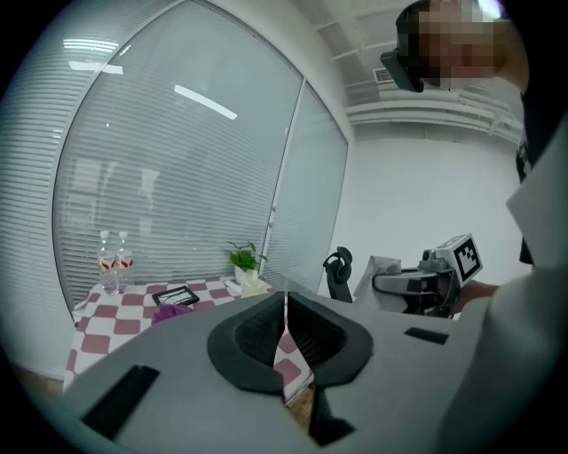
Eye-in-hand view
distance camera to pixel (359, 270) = 1466 mm.
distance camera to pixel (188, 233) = 544 mm.
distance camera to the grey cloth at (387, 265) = 194 mm.
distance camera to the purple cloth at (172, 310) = 282 mm.
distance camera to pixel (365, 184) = 1541 mm.
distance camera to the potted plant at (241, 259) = 667 mm.
